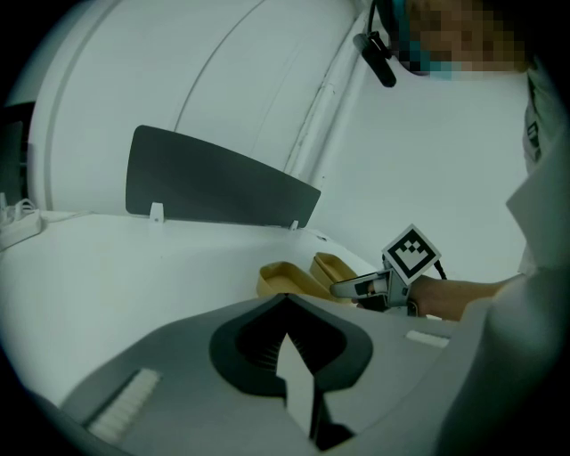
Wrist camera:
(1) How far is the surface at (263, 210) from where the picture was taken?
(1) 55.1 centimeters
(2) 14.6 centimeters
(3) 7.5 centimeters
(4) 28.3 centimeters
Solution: 1
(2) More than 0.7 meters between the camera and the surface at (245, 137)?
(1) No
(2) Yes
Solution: 1
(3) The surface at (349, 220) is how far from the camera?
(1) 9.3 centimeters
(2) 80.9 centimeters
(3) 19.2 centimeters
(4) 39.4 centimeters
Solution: 2
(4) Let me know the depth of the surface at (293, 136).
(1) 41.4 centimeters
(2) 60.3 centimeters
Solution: 2
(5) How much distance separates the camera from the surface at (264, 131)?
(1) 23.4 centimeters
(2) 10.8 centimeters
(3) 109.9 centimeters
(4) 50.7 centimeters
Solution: 4
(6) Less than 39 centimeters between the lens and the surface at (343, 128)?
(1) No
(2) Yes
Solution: 1
